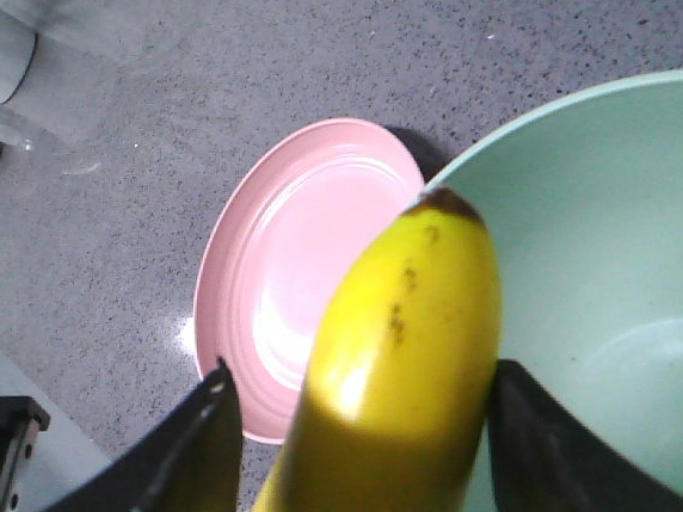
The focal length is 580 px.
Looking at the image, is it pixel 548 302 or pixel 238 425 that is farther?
pixel 548 302

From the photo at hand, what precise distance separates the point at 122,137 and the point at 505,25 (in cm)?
47.2

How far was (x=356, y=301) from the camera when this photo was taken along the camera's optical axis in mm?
101

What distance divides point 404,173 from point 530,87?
0.265 ft

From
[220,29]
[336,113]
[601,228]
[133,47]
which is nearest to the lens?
[601,228]

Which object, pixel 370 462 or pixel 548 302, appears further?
pixel 548 302

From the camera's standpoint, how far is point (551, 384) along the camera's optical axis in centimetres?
24.0

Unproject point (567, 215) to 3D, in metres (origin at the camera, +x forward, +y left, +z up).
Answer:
(0.218, -0.085, 0.015)

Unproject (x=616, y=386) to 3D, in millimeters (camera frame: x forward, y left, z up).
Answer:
(230, -108, -51)

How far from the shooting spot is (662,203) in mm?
200

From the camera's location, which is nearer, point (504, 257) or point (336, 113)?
point (504, 257)

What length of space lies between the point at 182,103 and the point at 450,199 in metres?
0.53

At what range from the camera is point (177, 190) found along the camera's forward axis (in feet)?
1.77

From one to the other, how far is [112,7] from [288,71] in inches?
19.28

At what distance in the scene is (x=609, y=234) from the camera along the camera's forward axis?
0.22 m

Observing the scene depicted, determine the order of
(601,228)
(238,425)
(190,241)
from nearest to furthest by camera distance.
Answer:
(238,425) → (601,228) → (190,241)

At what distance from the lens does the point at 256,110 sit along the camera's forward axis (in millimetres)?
491

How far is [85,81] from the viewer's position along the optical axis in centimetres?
80.8

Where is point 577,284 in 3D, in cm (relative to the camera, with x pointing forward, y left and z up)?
(23.3, -9.4, -1.1)

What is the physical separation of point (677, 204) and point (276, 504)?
168 mm

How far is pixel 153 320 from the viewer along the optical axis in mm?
496

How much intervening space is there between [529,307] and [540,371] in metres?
0.03

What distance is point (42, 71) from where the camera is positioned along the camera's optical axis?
0.97 metres
